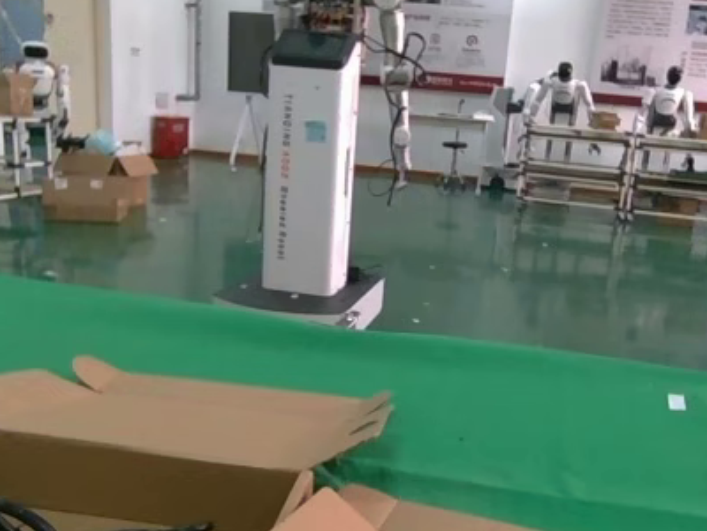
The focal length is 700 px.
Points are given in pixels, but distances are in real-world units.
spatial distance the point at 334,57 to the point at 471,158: 4.3m.
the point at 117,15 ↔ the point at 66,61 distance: 0.7m.
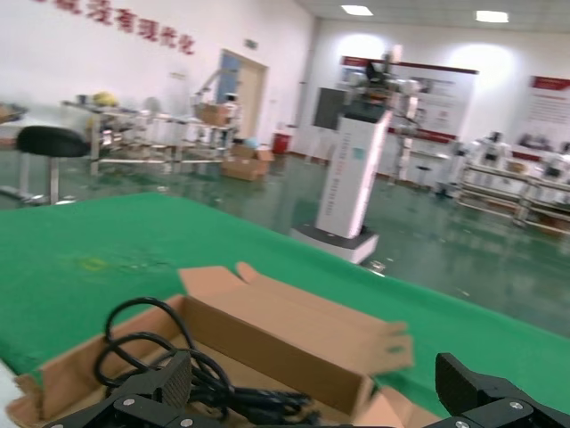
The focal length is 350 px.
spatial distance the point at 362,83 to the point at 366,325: 2.2m.
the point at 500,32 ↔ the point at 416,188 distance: 2.8m.
